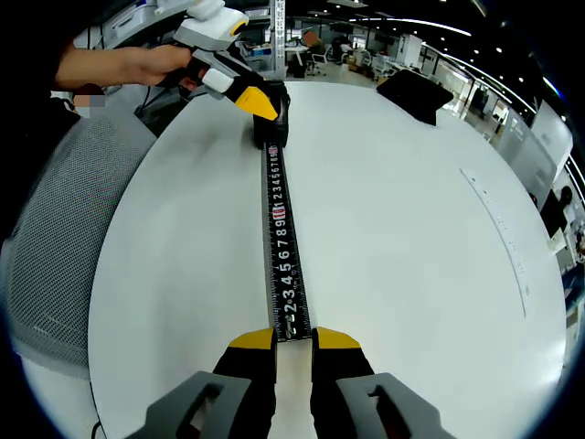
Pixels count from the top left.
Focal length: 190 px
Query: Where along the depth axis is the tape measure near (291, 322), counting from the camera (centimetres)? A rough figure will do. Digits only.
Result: 11
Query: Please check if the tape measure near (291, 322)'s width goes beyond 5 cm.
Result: no
